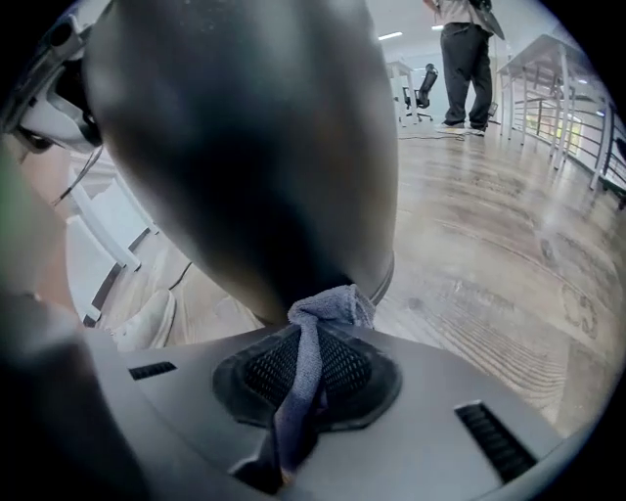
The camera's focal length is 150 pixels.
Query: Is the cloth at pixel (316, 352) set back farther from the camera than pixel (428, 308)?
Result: No.
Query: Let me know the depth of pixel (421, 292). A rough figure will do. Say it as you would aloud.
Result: Thirteen centimetres.
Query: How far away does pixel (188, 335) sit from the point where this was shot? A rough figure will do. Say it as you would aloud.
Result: Seventeen centimetres.
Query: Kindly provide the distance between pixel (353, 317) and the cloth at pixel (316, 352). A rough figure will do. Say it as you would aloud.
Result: Four centimetres.
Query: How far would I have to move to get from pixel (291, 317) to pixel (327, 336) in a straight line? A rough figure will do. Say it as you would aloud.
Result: Three centimetres.
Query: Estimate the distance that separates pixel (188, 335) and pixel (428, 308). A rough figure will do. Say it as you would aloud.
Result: Thirty-two centimetres.
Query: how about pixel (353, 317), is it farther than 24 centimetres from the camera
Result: No.
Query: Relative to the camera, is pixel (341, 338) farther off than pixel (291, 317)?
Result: No.
